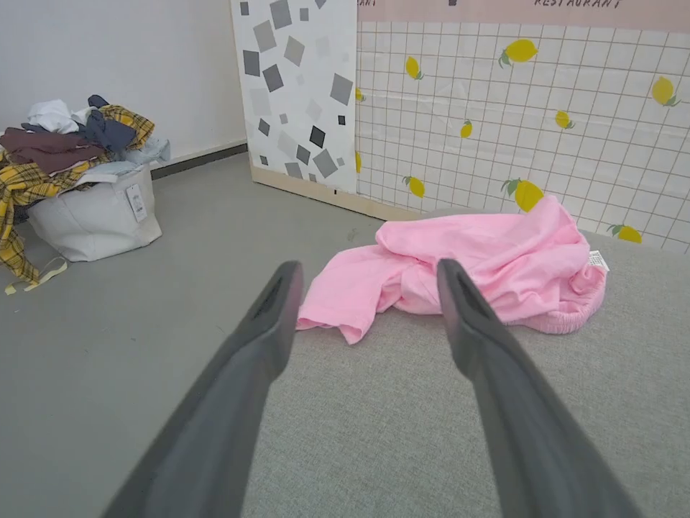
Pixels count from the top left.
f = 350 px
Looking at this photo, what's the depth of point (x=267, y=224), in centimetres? Point (x=267, y=224) is at a depth of 131 centimetres.
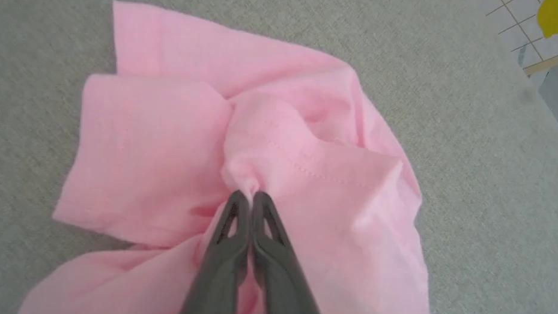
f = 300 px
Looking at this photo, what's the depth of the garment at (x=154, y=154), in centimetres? The garment at (x=154, y=154) is at a depth of 13 centimetres.
